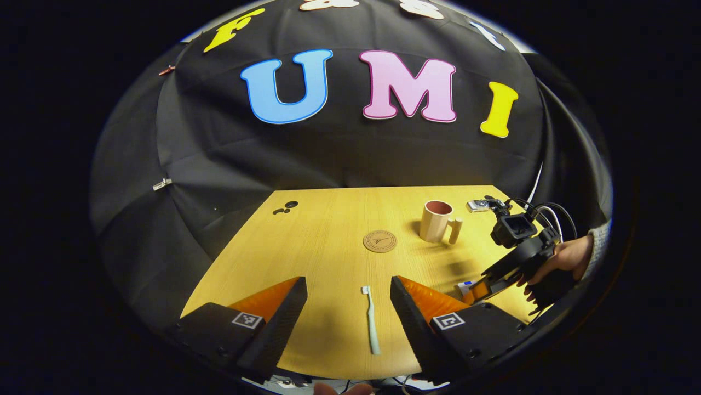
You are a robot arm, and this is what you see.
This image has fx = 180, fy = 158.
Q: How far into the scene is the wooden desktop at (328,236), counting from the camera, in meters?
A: I'd say 0.470 meters.
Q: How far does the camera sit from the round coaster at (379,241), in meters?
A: The camera is 0.443 meters from the round coaster at (379,241).
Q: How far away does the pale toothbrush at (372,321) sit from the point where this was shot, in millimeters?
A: It's roughly 237 millimeters from the lens.
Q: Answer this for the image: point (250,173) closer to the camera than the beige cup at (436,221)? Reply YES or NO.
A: NO.
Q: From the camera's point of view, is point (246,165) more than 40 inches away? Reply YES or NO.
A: NO.
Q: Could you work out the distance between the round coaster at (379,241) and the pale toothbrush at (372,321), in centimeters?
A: ~24.1 centimeters
